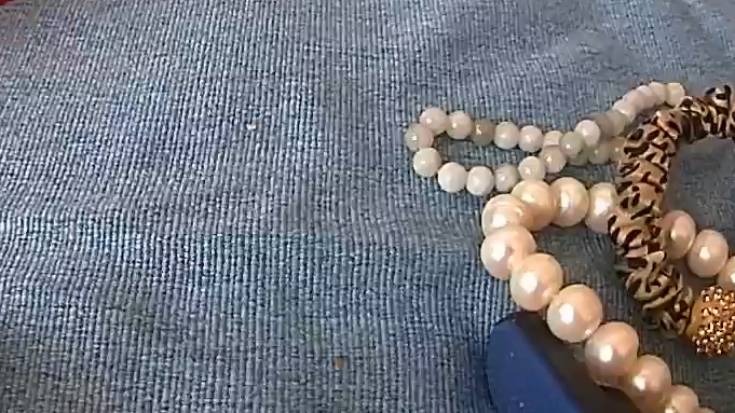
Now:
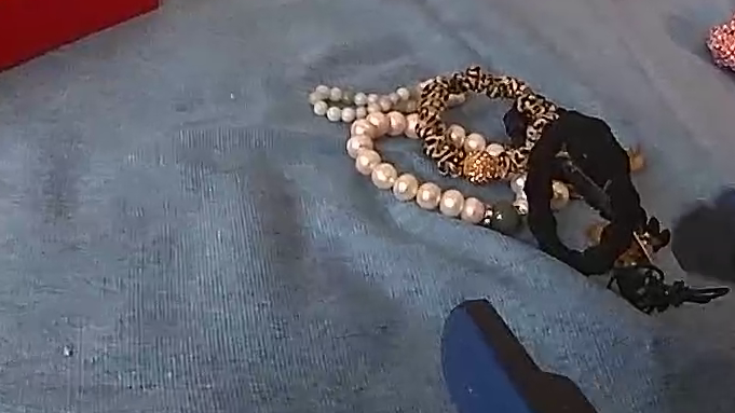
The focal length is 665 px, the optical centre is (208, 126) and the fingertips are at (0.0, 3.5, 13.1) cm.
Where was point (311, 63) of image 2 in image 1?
[414, 47]
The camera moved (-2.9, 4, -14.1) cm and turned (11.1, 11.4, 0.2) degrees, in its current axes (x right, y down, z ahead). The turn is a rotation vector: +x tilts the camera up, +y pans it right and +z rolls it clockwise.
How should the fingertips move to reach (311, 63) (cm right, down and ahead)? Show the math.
Same point in image 1: (414, 47)
Lens distortion: small
With the camera's turn undone = (414, 47) rotated by (-11.1, -11.4, -0.2) degrees = (275, 177)
Disparity in y = 177 - 63 = 114 px
Pixels from centre = 177 - 126 = 51 px
Depth = (focal length * move down - pixels from centre * move ahead) / disparity = (665 * 4 - 51 * (-14.1)) / 114 = (2660 - (-719.1)) / 114 = 3379.1 / 114 = 29.6 cm
Right of the camera = (x - centre x) * depth / focal length = (311 - 208) * 29.6 / 665 = 4.6 cm
Down from the camera = (y - centre y) * depth / focal length = (63 - 126) * 29.6 / 665 = -2.8 cm
From the fingertips = (right, down, depth) - fingertips = (4.6, -2.8, 29.6) - (0.0, 3.5, 13.1) = (4.6, -6.3, 16.5) cm
Would closing now pinch that exact spot? no
